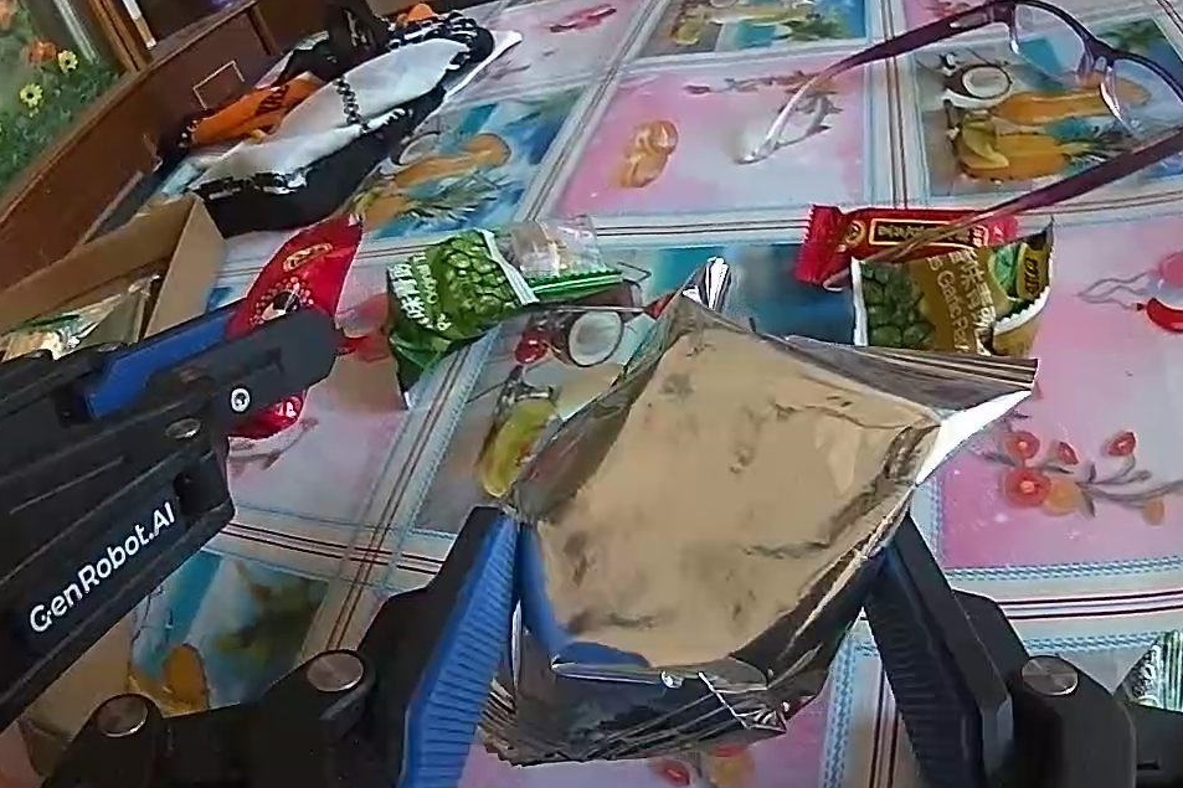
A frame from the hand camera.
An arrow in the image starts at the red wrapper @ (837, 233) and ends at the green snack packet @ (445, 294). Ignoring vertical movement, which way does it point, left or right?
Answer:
left
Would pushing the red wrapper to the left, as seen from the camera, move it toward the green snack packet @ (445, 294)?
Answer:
yes
